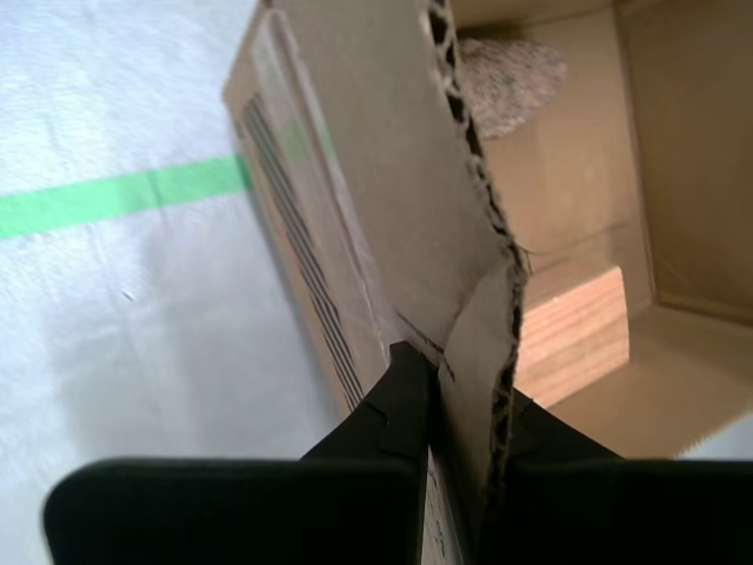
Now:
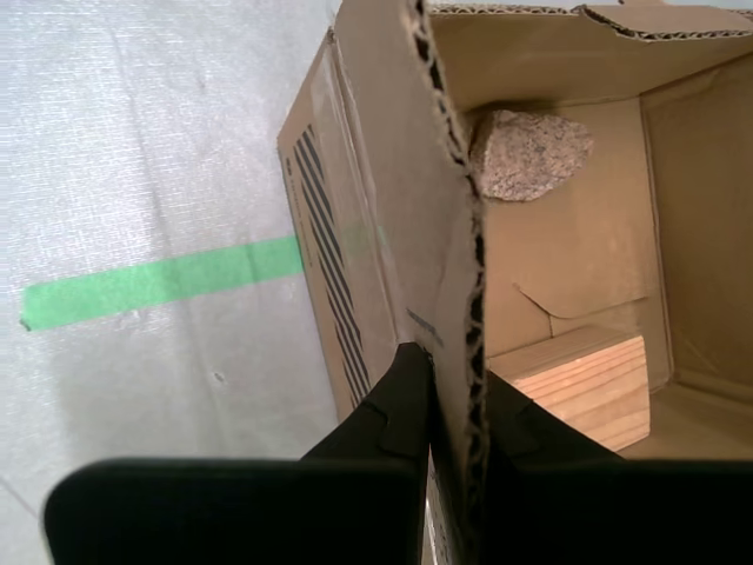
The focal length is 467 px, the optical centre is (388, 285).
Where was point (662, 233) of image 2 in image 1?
[640, 156]
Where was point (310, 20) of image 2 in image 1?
out of view
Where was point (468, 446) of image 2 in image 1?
on the gripper
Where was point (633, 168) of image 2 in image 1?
[609, 88]
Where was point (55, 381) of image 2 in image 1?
out of view
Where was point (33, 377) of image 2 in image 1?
out of view
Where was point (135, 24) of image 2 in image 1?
out of view
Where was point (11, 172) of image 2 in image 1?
out of view
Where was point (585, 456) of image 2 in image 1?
on the gripper
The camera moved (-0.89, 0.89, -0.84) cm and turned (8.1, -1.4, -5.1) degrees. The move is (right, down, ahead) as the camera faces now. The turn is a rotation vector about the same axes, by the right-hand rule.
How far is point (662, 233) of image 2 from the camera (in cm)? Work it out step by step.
In image 1: (640, 156)
Lens distortion: small
With the camera's turn undone = (640, 156) rotated by (-8.1, 1.4, 5.1) degrees = (656, 246)
Disparity in y = 246 - 233 = 13 px
Pixels from centre = 246 - 285 = -39 px
Depth = (focal length * move down - pixels from centre * move ahead) / disparity = (467 * 0.89 - (-39) * (-0.84)) / 13 = (415.63 - 32.76) / 13 = 382.87 / 13 = 29.5 cm
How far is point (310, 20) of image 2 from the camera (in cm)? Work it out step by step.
In image 1: out of view, so can't triangulate
Depth by eye ~ 22.8 cm
